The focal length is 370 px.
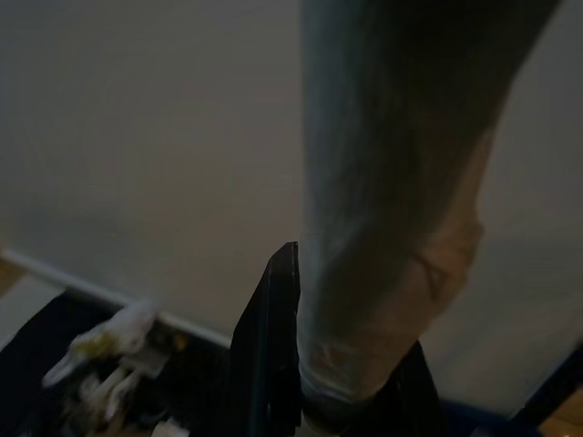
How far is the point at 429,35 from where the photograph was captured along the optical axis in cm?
4.4

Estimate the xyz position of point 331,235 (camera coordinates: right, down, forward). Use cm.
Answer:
(0.6, 0.3, 6.0)

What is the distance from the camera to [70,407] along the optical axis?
86.0 centimetres

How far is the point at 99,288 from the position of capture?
41.06 inches

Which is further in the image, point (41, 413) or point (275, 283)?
point (41, 413)

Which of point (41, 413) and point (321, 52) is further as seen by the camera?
point (41, 413)

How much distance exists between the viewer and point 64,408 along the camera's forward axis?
861mm

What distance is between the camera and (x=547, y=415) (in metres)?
0.582

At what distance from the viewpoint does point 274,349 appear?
2.66 inches

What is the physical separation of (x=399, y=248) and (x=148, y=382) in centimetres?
94.8

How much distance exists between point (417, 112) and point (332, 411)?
54 millimetres

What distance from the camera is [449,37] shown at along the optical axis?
0.043m

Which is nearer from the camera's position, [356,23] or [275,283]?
[356,23]

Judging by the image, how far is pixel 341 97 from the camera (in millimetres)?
51

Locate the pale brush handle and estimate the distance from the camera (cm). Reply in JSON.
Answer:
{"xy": [382, 236], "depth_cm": 5.5}

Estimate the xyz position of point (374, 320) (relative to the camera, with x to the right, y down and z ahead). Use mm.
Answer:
(14, 18, 63)
